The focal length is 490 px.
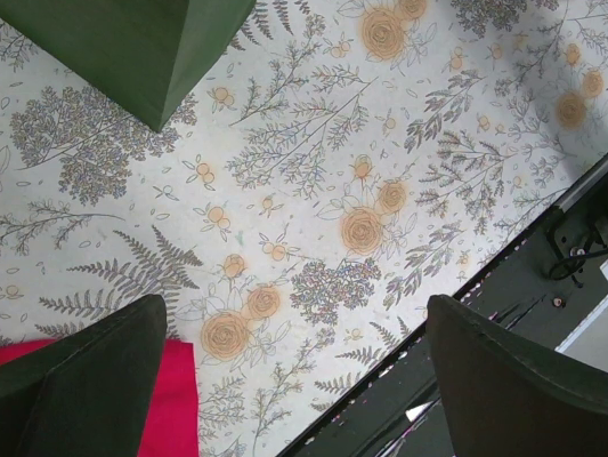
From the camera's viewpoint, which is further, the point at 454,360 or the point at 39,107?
the point at 39,107

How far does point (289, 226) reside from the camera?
41.2 cm

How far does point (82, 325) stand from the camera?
0.366m

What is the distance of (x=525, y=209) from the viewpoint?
1.599 ft

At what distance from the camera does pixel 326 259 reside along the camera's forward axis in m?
0.424

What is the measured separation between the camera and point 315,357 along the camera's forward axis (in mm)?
426

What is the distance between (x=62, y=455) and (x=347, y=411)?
1.259 ft

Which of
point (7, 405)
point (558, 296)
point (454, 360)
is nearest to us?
point (7, 405)

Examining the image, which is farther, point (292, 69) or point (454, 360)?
point (292, 69)

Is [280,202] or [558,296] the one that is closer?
[280,202]

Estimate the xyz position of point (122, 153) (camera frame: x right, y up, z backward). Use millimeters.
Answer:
(-136, 56, -369)

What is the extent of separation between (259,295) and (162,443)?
0.449 ft

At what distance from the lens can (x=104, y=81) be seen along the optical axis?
1.081ft

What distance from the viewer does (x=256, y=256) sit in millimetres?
404

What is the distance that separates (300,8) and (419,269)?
0.816 feet

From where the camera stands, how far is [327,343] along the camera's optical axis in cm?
42.9

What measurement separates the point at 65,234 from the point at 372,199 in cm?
24.9

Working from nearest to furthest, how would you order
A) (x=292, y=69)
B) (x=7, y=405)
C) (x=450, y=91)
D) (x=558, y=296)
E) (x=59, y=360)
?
(x=7, y=405) < (x=59, y=360) < (x=292, y=69) < (x=450, y=91) < (x=558, y=296)

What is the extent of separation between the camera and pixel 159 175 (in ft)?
1.239

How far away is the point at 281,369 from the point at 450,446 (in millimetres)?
193

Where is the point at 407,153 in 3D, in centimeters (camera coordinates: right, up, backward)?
(9.4, 6.7, -44.3)

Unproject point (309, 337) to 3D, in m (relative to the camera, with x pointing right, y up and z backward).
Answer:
(0.005, -0.094, -0.423)

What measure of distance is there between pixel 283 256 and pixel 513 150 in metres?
0.253
